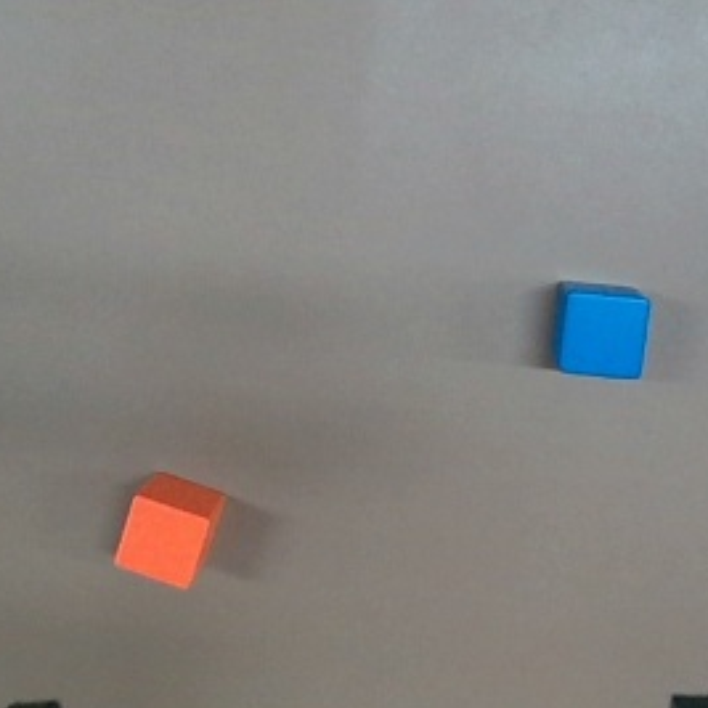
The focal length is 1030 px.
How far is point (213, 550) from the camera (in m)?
0.687
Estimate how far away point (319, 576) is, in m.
0.689
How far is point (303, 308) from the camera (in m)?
0.655
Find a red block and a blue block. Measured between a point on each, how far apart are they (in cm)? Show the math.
Red block: at (173, 510), depth ≈ 63.2 cm
Blue block: at (603, 322), depth ≈ 60.4 cm
Gap in the image plane ≈ 28.4 cm
Depth gap = 63.2 - 60.4 = 2.8 cm
Straight-line distance = √(gap in the image plane² + depth gap²) = √(28.4² + 2.8²) = 28.5 cm
